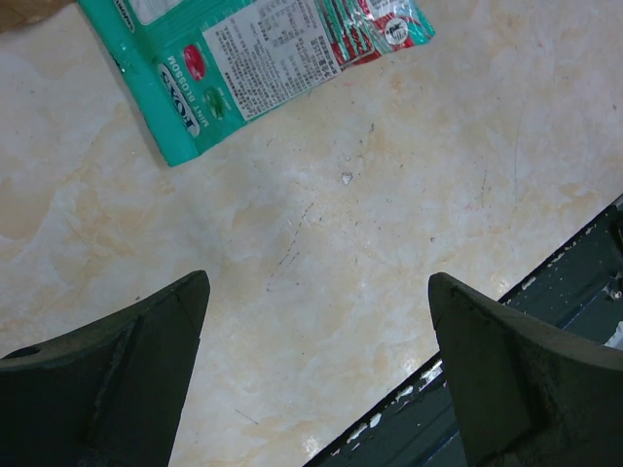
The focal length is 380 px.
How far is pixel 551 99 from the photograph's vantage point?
351 mm

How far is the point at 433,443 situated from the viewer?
312 millimetres

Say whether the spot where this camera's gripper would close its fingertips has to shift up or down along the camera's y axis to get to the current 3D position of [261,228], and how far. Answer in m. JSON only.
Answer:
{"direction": "up", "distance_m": 0.023}

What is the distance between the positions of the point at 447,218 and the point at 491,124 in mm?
93

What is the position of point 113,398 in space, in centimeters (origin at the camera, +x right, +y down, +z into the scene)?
(-4.5, 3.6, 8.3)

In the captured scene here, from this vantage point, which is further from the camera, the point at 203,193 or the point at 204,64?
the point at 203,193

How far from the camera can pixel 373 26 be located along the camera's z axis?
18.2 cm

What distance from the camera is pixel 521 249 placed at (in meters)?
0.344

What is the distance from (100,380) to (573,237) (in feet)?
1.379

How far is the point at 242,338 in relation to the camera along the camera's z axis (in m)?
0.253

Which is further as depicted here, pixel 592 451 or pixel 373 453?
pixel 373 453

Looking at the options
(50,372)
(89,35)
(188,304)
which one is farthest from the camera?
(89,35)

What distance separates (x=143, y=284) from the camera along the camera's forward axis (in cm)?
22.8

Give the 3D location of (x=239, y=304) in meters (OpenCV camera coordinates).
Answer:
(-0.050, 0.046, 0.251)

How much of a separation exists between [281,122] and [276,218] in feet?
0.213

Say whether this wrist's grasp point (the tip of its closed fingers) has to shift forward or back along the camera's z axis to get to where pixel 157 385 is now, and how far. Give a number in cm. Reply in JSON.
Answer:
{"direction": "back", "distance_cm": 4.5}

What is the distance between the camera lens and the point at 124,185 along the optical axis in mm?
222

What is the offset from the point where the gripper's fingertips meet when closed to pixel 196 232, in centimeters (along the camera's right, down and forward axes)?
(-7.6, -2.0, 8.9)

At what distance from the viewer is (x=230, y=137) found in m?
0.243

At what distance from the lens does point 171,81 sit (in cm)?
21.0

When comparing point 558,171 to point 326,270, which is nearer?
point 326,270

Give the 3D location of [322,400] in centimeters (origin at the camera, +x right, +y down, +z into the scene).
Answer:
(0.5, 12.1, 27.7)

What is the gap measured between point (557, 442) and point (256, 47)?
199 mm

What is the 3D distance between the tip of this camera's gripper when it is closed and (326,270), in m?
0.124

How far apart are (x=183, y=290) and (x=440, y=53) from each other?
279mm

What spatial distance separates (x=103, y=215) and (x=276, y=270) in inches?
4.35

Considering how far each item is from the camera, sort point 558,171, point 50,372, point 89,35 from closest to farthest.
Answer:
point 50,372
point 89,35
point 558,171
